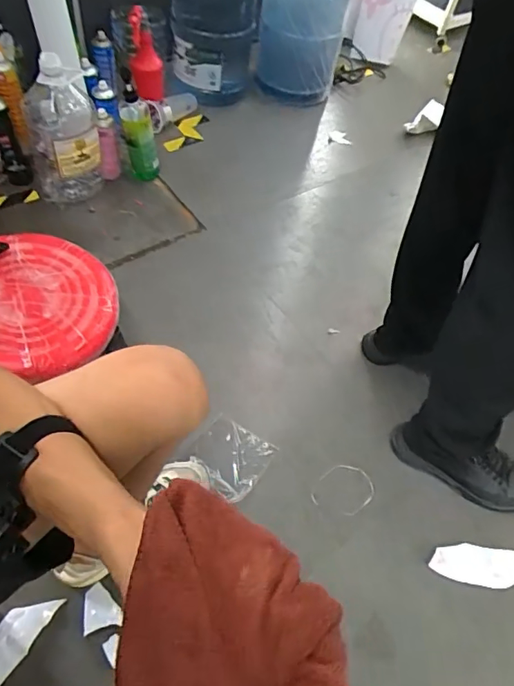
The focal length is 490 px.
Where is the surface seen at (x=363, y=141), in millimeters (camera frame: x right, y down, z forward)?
(339, -645, 1557)

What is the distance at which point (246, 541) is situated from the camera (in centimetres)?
27.0

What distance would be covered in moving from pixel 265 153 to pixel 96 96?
50.8 centimetres

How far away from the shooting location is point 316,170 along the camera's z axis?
4.858 feet

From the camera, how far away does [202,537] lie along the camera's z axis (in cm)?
27.5

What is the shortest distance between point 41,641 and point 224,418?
46.4cm

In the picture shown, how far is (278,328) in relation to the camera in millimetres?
1105

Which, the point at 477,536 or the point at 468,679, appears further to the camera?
the point at 477,536

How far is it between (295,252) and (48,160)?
0.647 m

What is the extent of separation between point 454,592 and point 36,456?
762mm

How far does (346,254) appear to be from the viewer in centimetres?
124.1

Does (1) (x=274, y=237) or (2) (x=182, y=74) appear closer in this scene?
(1) (x=274, y=237)

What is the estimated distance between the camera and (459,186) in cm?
84.5

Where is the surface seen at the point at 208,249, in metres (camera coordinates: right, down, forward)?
(-0.117, -0.228, 1.186)

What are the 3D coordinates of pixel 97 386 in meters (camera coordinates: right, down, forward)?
(-0.142, 0.039, 0.433)

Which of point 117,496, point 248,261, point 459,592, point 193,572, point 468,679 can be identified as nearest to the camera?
point 193,572

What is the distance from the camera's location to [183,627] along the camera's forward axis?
247 millimetres

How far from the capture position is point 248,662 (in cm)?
23.1

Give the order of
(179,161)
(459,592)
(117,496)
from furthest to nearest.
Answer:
(179,161) → (459,592) → (117,496)

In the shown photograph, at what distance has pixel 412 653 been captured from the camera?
0.764m

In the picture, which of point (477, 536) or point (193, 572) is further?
point (477, 536)

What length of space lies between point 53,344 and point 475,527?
81.8cm

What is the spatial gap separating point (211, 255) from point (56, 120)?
0.475 metres
